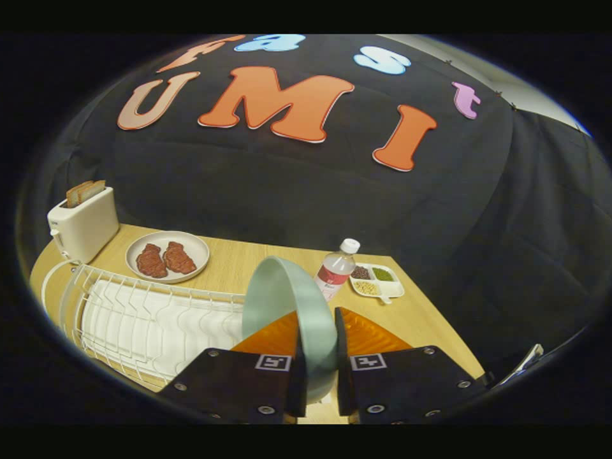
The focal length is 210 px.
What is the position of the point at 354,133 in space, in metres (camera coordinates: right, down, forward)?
(0.125, -0.292, 0.487)

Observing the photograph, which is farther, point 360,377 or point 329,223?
point 329,223

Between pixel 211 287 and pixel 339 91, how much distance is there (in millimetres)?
596

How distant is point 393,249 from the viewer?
0.735m

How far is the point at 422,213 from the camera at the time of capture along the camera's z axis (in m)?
0.658

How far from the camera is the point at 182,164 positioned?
18.34 inches

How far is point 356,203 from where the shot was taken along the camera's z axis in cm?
60.8

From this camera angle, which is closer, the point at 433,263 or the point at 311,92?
the point at 311,92

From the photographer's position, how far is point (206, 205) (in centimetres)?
54.5

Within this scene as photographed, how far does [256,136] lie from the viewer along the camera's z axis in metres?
0.462

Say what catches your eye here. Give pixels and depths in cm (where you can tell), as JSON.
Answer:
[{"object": "divided snack tray", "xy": [378, 280], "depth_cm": 53.7}, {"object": "pale green plate", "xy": [289, 306]}, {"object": "wooden table", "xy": [245, 258], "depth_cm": 49.7}, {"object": "toaster", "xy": [85, 226]}, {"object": "white dish rack", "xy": [155, 319], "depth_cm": 24.3}, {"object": "water bottle", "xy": [336, 269]}]

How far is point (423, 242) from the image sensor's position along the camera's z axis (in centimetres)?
73.1

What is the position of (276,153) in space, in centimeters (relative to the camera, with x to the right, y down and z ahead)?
(-7.5, -22.3, 49.7)

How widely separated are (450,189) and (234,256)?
29.26 inches

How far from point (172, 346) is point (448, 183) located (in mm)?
888

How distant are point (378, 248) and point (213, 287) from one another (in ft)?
1.877

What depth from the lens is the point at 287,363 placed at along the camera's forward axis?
6.4cm

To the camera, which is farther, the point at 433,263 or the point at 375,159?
the point at 433,263
